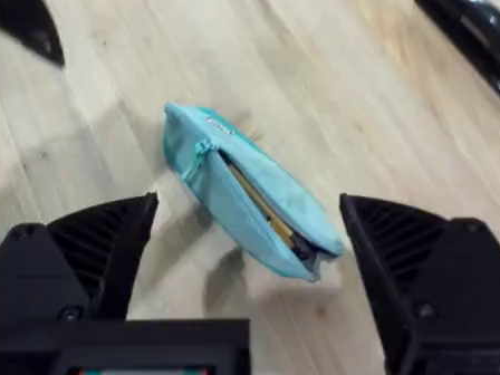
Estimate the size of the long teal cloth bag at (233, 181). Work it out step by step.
Actual size ≈ 21.7 cm
Edge pixels: (165, 117), (320, 262)
Size in pixels = √((320 - 165)² + (262 - 117)²) = 212 px
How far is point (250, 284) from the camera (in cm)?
44.0
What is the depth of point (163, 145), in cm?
48.7
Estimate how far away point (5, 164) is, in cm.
50.0
